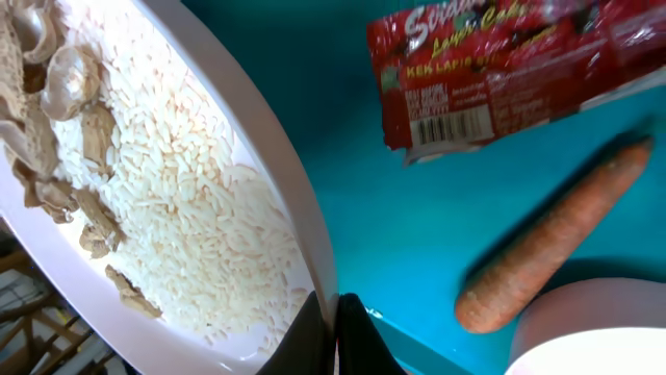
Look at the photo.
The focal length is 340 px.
* **the red wrapper at [500, 63] depth (from camera) (cm):** 13.4
* **measured depth of the orange carrot at [551, 234] (cm):** 15.6
* **the point at [373, 93] camera distance (cm):** 17.6
